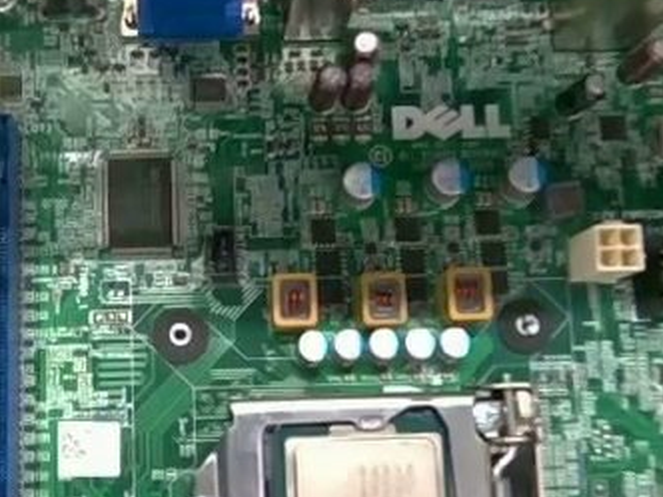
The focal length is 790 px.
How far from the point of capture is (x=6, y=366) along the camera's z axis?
0.491ft

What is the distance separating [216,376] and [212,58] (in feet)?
0.233

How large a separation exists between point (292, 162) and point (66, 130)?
50mm

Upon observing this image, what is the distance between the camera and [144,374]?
0.163 meters

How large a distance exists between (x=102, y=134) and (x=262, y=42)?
4.2 cm

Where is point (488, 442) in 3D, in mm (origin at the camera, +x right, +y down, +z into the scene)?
(33, 41, 169)

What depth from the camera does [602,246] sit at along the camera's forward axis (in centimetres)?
17.1

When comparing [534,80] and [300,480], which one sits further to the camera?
[534,80]

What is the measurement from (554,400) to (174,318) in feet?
0.274

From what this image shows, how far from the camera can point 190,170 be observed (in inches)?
6.83

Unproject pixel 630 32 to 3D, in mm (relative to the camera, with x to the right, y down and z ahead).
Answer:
(66, -47, 192)

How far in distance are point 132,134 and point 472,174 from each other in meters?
0.076

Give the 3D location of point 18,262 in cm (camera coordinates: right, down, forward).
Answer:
(-6.6, 0.3, 16.1)

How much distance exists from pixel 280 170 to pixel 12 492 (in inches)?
3.48

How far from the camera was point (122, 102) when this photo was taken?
0.572ft

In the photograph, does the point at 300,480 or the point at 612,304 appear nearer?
the point at 300,480

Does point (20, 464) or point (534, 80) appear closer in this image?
point (20, 464)

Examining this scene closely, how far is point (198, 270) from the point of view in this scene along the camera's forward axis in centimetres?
16.9

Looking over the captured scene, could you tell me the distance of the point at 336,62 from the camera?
0.605ft

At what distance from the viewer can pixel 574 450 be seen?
0.173 m

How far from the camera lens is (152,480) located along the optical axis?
0.519 ft
